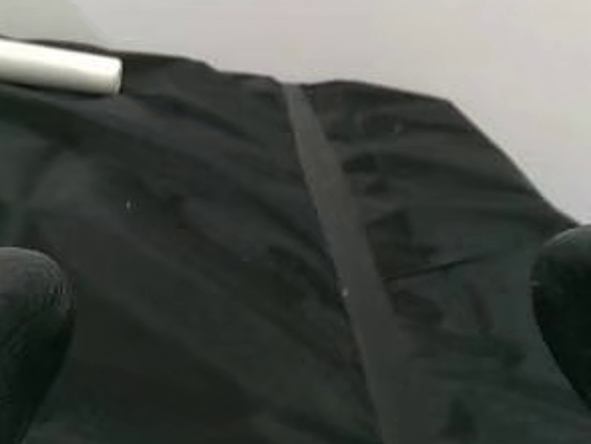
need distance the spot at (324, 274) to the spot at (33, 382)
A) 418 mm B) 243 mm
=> B
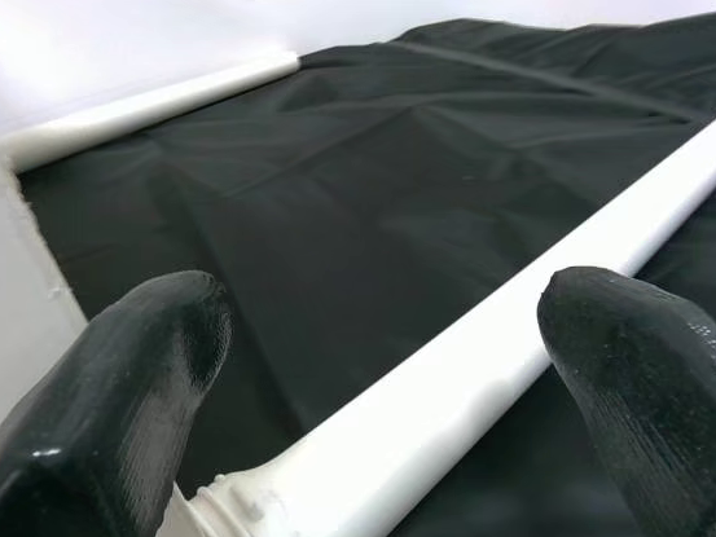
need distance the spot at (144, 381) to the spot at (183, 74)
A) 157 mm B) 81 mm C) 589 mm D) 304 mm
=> C
